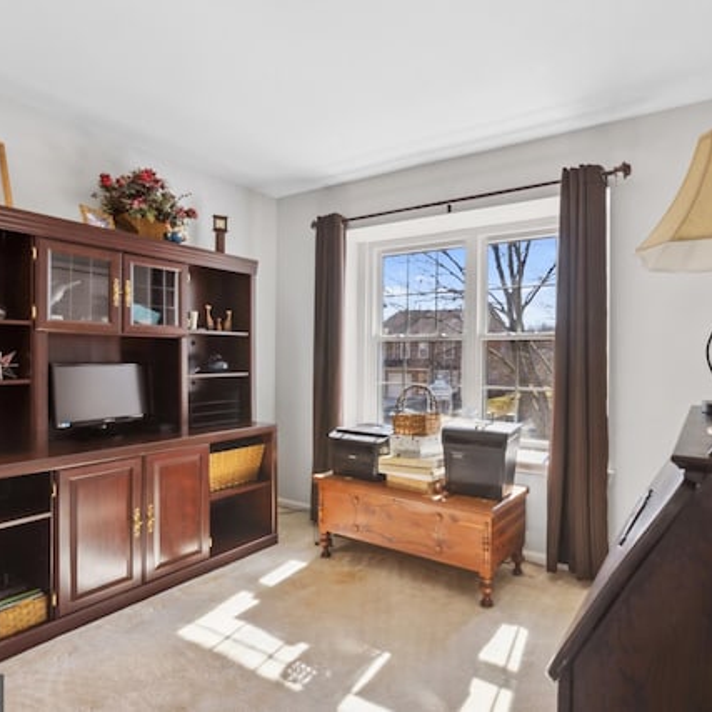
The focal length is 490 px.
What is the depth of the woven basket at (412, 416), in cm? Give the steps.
Edges: (415, 383), (415, 436)
Real size ≈ 31.3 cm
Size in pixels = 436 - 383 = 53 px
Distance from the camera = focal length * real size / size in pixels = 490 * 31.3 / 53 = 289.4 cm
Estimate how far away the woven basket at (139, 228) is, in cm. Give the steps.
Edges: (114, 220), (168, 232)
Real size ≈ 31.8 cm
Size in pixels = sqrt((168 - 114)^2 + (232 - 220)^2) = 55 px
Distance from the camera = focal length * real size / size in pixels = 490 * 31.8 / 55 = 283.3 cm
